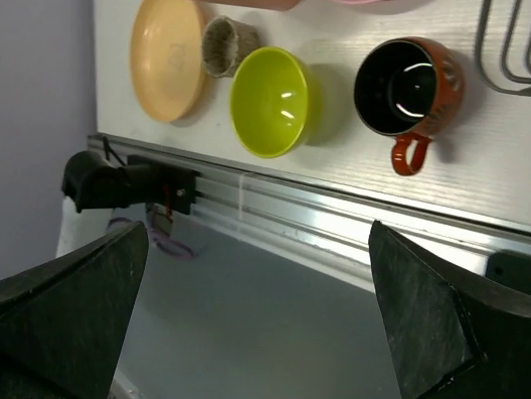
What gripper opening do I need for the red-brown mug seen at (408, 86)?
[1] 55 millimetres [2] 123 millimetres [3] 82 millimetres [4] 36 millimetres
[3] 82 millimetres

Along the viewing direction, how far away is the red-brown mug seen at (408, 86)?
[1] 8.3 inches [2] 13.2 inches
[2] 13.2 inches

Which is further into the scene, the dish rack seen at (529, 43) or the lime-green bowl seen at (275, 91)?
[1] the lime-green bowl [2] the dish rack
[1] the lime-green bowl

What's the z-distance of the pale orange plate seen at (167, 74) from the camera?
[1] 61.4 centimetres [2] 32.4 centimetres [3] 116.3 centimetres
[1] 61.4 centimetres

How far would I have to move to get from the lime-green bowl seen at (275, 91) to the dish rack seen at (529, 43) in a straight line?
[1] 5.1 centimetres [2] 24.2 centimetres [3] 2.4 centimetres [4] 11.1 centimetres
[2] 24.2 centimetres

